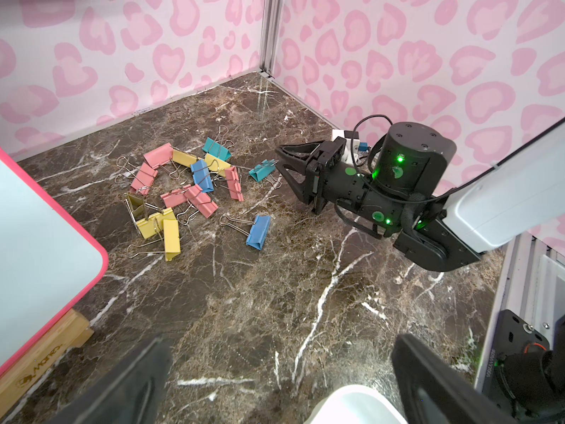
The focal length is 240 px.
Comparing how far point column 409, row 77 and point column 519, row 310 are from the camera, the nearer is point column 519, row 310.
From the viewpoint of this photo, point column 141, row 293 is 0.31 m away.
From the look of it, point column 170, row 205 is 0.37 m from the camera.
Ranking point column 461, row 383 and point column 119, row 35 by depth, the farther comes out as point column 119, row 35.
The picture puts point column 362, row 101 at a depth of 0.59 m.
